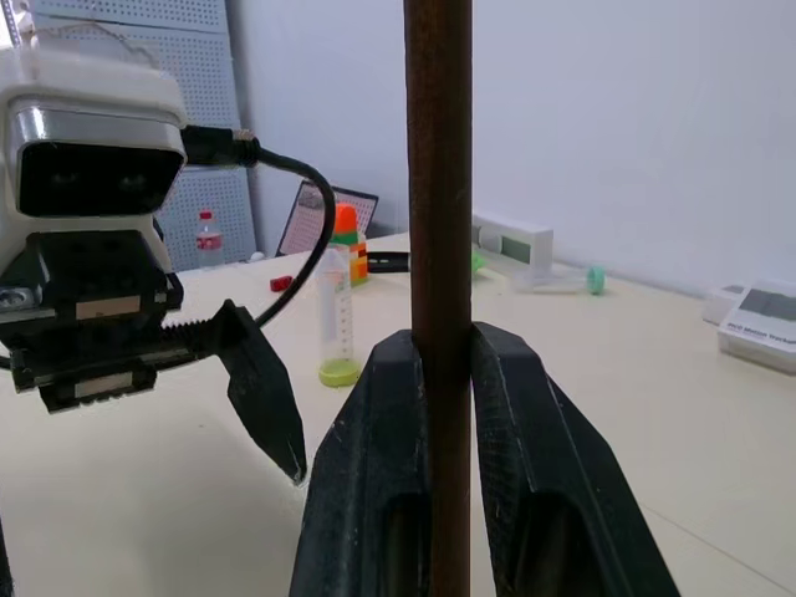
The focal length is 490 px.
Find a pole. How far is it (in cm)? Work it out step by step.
Position in the image: (437, 185)
Edges: (412, 298), (470, 298)
Size in the image = 470 - 412 = 58 px
Physical size ≈ 1.1 cm
Distance = focal length * physical size / size in the image = 490 * 1.1 / 58 = 9.3 cm
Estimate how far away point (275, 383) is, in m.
0.181
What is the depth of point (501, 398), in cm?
7.1
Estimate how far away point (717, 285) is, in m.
0.615
